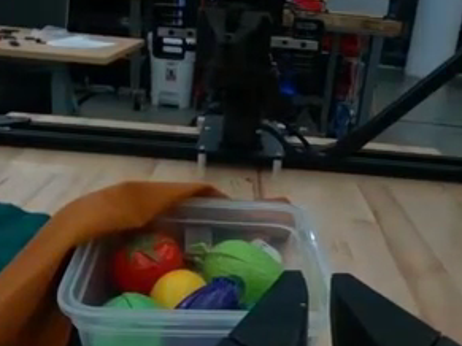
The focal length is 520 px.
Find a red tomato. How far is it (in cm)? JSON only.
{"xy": [150, 256], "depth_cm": 38.3}
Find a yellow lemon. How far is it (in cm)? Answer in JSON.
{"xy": [181, 281], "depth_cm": 36.2}
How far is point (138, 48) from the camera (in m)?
2.484
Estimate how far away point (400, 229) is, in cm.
59.9
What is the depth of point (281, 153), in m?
0.746
